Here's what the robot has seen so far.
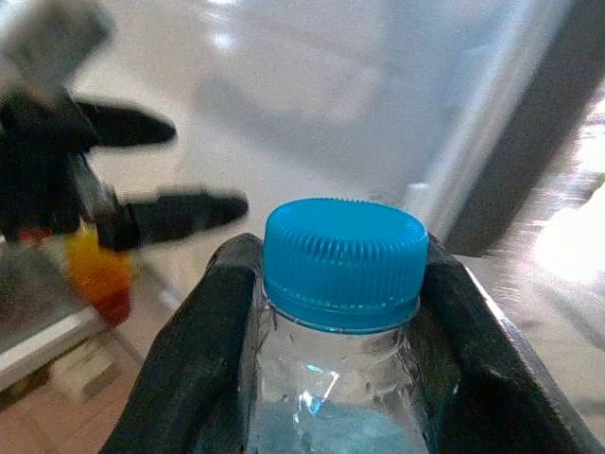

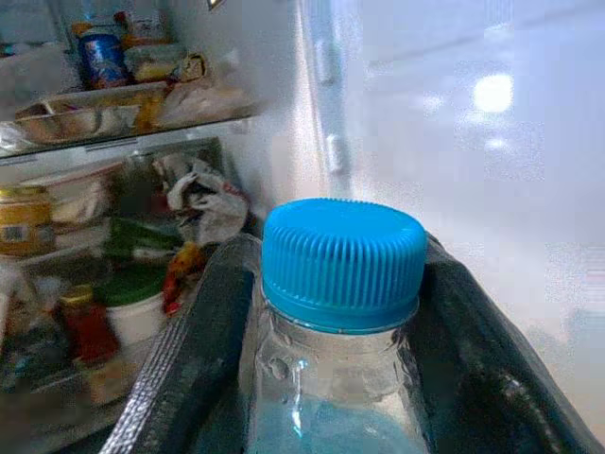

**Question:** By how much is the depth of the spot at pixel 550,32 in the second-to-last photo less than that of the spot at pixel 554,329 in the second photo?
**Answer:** 3.8 cm

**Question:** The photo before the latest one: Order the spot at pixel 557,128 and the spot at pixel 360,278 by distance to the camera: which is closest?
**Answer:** the spot at pixel 360,278

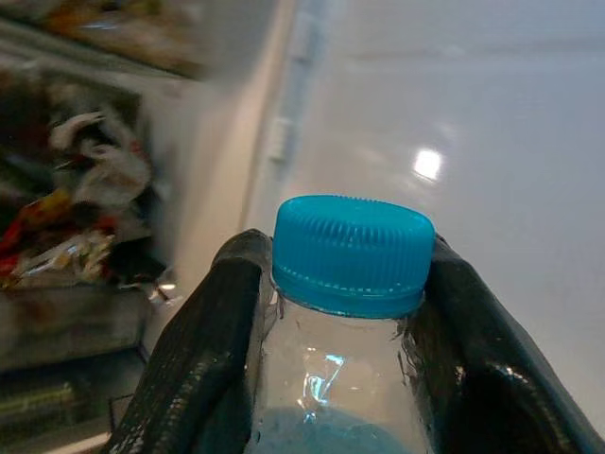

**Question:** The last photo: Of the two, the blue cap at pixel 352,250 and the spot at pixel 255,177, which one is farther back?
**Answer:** the spot at pixel 255,177

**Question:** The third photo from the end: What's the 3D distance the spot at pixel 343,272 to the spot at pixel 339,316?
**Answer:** 0.8 cm

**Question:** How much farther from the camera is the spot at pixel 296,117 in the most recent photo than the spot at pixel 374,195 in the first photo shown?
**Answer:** 5.0 cm

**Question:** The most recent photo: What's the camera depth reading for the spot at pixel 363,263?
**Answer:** 6.4 cm

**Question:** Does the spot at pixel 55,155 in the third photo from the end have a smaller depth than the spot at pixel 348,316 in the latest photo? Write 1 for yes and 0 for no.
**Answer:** 0

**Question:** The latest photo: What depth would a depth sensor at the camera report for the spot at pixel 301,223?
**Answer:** 6.8 cm

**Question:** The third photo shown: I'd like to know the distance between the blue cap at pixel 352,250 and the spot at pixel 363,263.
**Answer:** 0.3 cm

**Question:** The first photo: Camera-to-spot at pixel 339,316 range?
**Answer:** 6.4 cm

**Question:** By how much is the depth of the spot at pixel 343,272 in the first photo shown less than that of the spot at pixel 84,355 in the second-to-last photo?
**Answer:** 41.4 cm

